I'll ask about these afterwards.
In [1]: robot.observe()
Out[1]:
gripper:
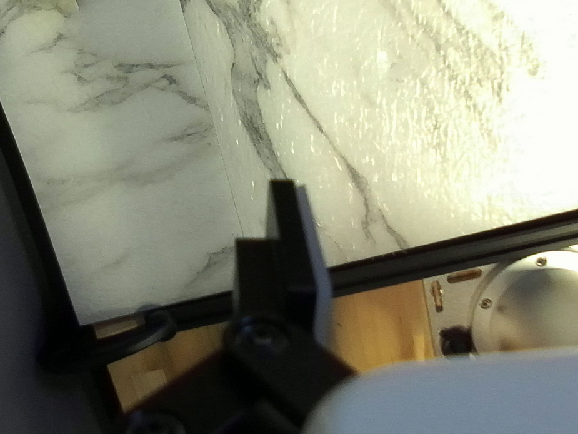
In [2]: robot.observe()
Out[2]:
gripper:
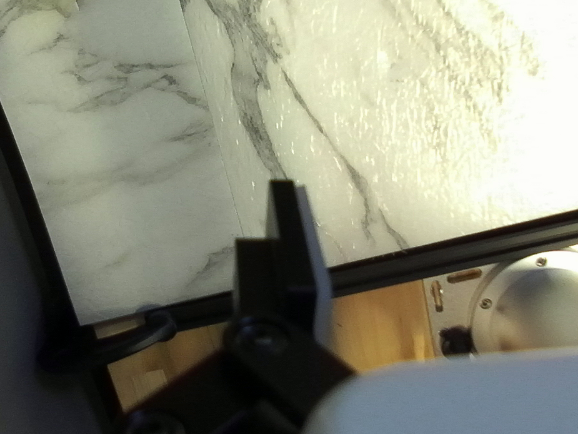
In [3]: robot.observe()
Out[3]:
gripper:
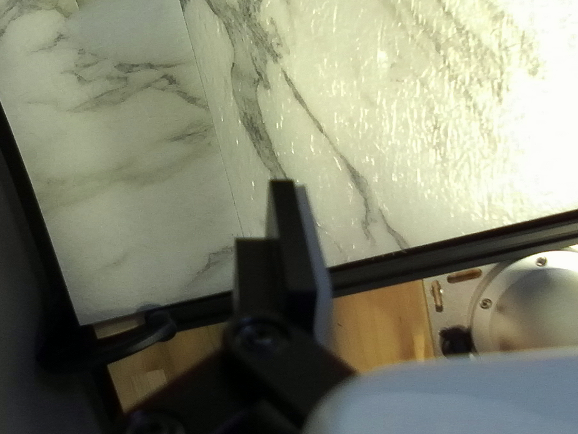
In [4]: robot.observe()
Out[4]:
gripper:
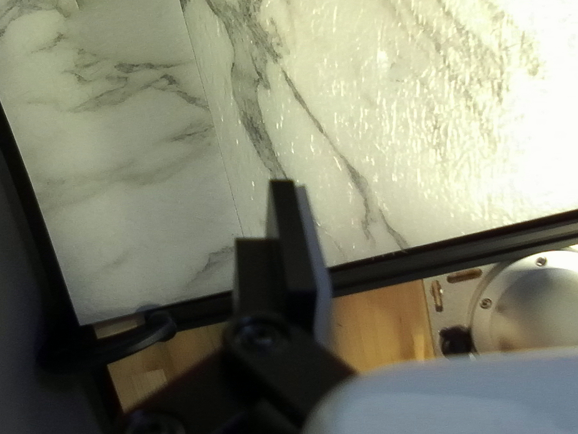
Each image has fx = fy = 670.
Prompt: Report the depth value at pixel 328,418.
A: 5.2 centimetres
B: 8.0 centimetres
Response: B

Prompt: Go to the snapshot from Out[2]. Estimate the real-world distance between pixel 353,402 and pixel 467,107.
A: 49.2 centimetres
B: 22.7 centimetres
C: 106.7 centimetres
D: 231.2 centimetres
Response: A

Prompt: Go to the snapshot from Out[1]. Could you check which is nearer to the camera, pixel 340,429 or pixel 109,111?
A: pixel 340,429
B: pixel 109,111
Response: A

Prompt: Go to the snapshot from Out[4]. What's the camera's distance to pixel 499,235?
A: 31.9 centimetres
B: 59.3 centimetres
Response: B

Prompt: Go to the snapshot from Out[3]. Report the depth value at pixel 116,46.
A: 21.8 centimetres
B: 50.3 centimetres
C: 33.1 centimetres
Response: B

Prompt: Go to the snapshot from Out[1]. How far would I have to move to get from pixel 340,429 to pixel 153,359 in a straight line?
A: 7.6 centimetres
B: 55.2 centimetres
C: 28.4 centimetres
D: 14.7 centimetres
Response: B

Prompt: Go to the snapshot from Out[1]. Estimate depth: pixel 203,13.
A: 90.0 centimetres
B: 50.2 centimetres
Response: B

